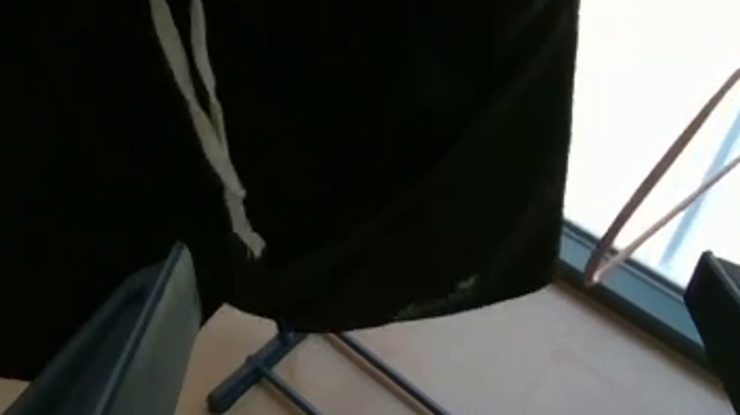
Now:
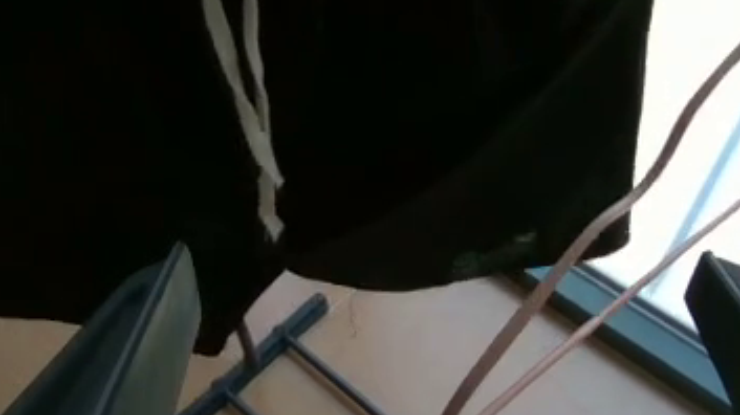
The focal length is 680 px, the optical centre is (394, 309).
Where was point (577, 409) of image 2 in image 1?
[602, 382]
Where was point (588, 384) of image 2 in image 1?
[611, 358]
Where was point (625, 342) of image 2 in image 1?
[645, 316]
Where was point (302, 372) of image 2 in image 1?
[334, 347]
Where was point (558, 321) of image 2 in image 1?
[581, 299]
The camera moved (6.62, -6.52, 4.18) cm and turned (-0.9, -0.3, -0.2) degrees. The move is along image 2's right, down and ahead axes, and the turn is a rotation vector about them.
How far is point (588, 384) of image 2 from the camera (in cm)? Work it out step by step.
Match in image 1: (611, 358)
Lens distortion: small
Corrected for the turn = (611, 358) rotated by (0.9, 0.3, 0.2) degrees = (615, 348)
Disparity in y = 348 − 384 = -36 px
Pixels from centre = 348 − 309 = 39 px
Depth = (focal length × move down − pixels from centre × move ahead) ÷ disparity = (680 × (-6.52) − 39 × 4.18) ÷ (-36) = (-4433.6 − 163.02) ÷ (-36) = -4596.62 ÷ (-36) = 127.7 cm
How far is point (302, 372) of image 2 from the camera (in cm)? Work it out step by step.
Match in image 1: (334, 347)
Lens distortion: small
Corrected for the turn = (334, 347) rotated by (0.9, 0.3, 0.2) degrees = (338, 336)
Disparity in x = 338 − 302 = 36 px
Pixels from centre = 338 − 394 = -56 px
Depth = (focal length × move right − pixels from centre × move ahead) ÷ disparity = (680 × 6.62 − (-56) × 4.18) ÷ 36 = (4501.6 − (-234.08)) ÷ 36 = 4735.68 ÷ 36 = 131.5 cm
